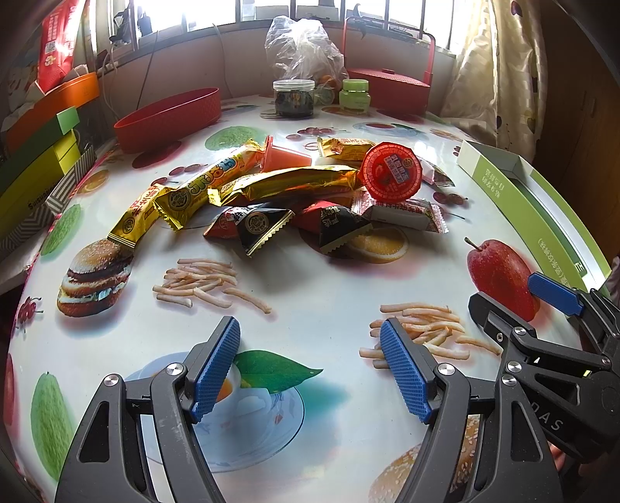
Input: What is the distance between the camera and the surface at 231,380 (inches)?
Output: 4 inches
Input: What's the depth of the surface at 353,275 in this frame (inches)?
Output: 6 inches
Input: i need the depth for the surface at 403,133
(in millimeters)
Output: 310 millimeters
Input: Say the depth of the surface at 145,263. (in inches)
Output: 6 inches
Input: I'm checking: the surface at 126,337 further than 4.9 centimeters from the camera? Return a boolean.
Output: true
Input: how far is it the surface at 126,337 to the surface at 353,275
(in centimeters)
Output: 15 centimeters
